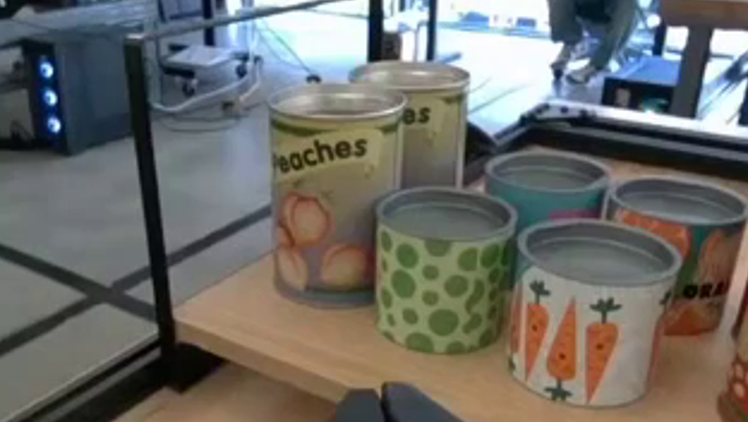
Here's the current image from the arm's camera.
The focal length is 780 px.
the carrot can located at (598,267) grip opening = 58 millimetres
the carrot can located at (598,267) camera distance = 319 millimetres
